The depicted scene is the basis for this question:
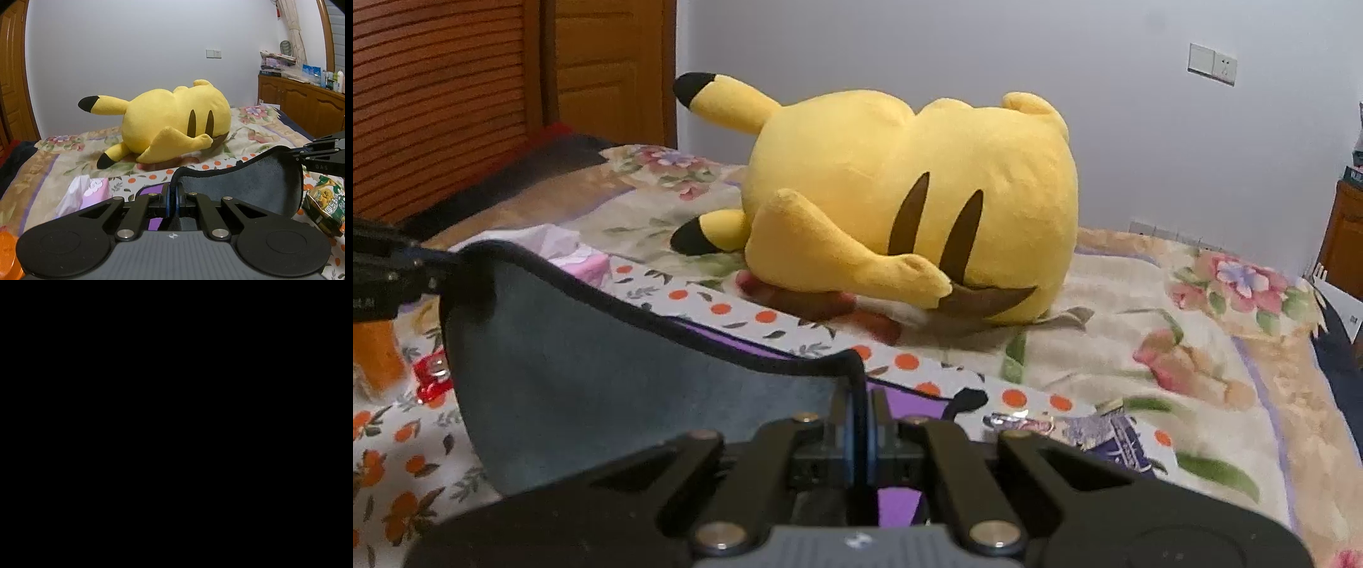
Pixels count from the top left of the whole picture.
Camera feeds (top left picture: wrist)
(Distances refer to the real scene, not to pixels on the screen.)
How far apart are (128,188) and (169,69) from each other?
1326 millimetres

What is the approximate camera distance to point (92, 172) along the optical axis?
48.3 centimetres

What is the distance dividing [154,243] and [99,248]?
0.022 m

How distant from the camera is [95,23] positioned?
1.010 m

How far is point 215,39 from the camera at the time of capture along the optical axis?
1322 mm

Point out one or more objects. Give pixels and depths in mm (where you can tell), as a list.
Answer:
- yellow plush toy [172, 121]: 480 mm
- snack bag [321, 204]
- tissue pack [90, 194]: 277 mm
- grey towel [248, 185]

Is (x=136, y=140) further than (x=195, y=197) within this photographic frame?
Yes

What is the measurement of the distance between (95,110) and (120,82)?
1.065 meters

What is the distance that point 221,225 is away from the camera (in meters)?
0.064

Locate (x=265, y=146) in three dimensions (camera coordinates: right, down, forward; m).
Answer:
(0.355, -0.011, 0.550)

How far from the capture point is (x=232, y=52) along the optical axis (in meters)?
1.409

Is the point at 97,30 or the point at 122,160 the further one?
the point at 97,30

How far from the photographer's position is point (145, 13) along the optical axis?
1.078 m

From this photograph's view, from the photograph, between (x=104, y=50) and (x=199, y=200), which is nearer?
(x=199, y=200)

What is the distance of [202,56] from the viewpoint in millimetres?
1385

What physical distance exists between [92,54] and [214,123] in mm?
1353

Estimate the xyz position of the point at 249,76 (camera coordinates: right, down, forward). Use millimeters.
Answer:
(864, -826, 1565)

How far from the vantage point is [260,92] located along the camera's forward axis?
1.618 meters
